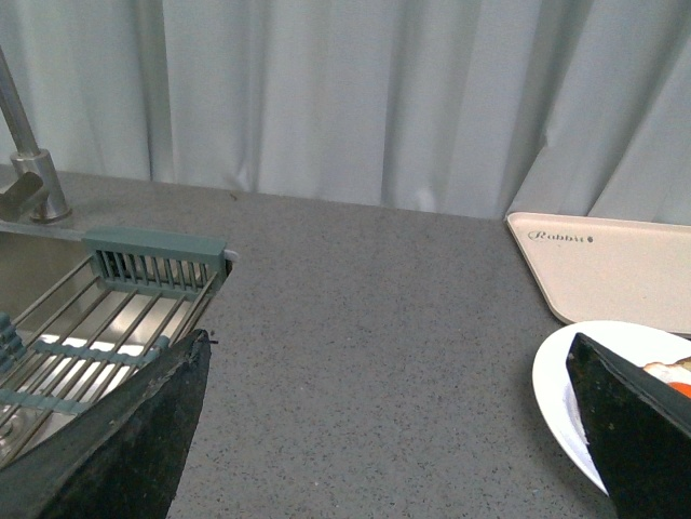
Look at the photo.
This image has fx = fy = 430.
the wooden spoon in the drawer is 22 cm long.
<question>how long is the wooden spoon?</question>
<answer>22 cm</answer>
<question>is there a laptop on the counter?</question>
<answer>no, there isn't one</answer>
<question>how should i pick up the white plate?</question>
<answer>grip it by the rim and keep it level</answer>
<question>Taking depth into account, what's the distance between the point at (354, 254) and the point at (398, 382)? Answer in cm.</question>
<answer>22.6 centimeters</answer>
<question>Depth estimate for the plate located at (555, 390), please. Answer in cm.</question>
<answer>37.2 centimeters</answer>
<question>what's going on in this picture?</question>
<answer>a gripper's two dark fingers reach over a grey speckled countertop with a sink and drying rack on the left, a white plate with food and a pale pink board on the right, and a light curtain behind.</answer>
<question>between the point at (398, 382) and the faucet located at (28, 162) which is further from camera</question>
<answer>the faucet located at (28, 162)</answer>
